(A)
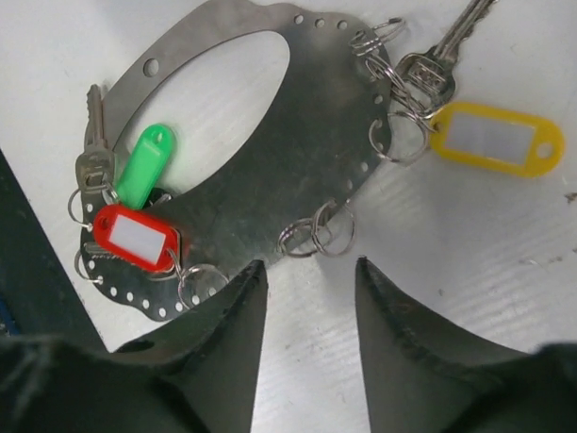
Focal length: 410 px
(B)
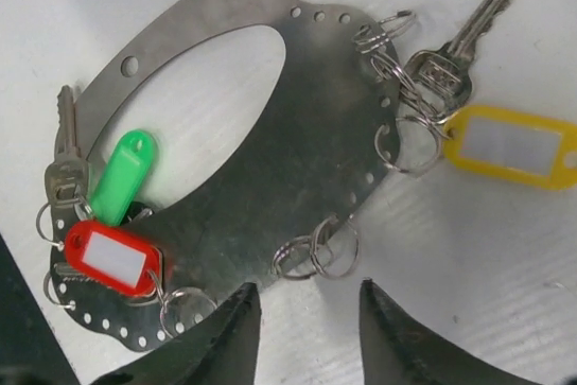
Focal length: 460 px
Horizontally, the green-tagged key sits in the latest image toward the left.
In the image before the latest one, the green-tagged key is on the left.
